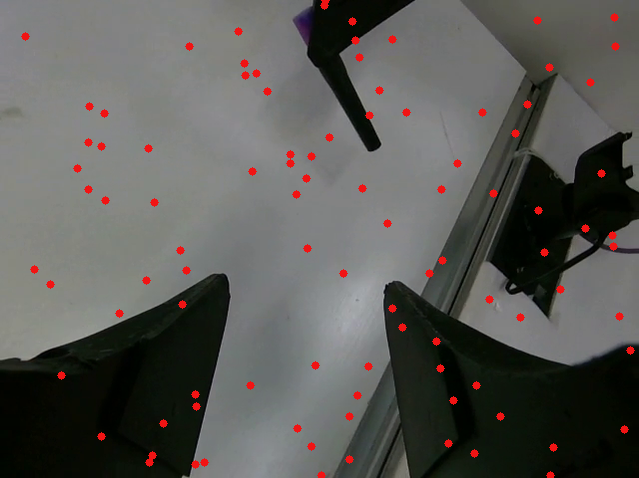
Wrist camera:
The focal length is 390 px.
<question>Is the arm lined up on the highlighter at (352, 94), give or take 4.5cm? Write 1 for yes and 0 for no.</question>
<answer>1</answer>
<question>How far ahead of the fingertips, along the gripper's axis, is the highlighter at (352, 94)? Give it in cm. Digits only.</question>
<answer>17.3</answer>
